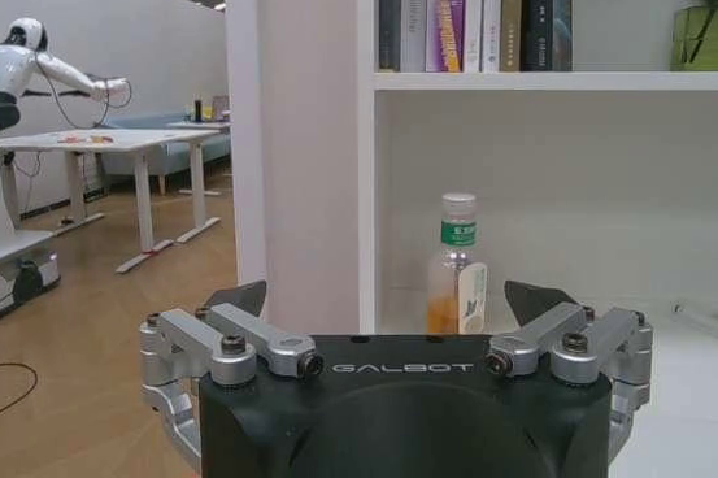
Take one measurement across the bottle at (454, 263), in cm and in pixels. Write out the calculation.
Physical size: about 6.1 cm
Edge pixels: (430, 263), (483, 264)
Size in pixels = sqrt((483 - 430)^2 + (264 - 263)^2) = 53 px
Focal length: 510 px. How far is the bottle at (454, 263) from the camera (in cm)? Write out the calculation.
Depth = focal length * physical size / size in pixels = 510 * 6.1 / 53 = 58.7 cm
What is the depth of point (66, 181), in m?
4.653
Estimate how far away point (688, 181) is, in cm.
75.2
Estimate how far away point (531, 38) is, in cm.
57.2
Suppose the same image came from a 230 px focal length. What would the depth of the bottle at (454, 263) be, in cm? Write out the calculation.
Depth = focal length * physical size / size in pixels = 230 * 6.1 / 53 = 26.5 cm
